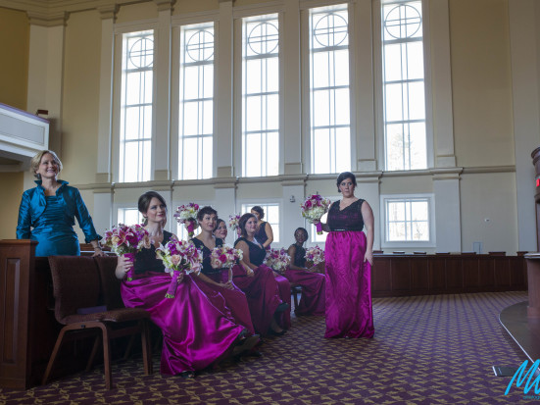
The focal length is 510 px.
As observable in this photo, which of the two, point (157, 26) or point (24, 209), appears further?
point (157, 26)

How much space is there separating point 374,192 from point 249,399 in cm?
1072

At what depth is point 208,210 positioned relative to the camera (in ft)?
16.3

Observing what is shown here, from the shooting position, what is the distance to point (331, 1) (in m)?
14.1

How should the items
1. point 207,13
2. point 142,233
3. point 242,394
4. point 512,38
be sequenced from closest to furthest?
point 242,394
point 142,233
point 512,38
point 207,13

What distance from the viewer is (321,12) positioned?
47.6ft

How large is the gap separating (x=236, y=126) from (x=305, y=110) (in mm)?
2056

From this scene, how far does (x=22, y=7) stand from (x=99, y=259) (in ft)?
48.7

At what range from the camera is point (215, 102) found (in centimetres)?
1501

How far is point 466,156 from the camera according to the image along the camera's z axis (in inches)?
513

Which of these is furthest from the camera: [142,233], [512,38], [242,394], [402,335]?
[512,38]

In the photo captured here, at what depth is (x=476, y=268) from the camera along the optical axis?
37.4ft

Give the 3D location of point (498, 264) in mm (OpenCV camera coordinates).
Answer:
(5154, 1394, 11532)

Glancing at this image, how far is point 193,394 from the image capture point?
340cm

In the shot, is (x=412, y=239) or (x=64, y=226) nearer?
(x=64, y=226)

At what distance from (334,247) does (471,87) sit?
30.6ft

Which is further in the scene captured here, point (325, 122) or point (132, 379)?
point (325, 122)

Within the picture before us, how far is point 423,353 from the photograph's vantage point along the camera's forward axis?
4648 mm

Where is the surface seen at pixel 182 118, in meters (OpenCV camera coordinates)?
(-2.65, -2.57, 15.45)

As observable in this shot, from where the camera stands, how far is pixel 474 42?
13198 mm

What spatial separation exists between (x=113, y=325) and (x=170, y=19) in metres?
13.0

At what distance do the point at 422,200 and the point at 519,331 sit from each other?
8354mm

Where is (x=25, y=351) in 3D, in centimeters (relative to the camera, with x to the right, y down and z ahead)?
(-177, 108, 366)
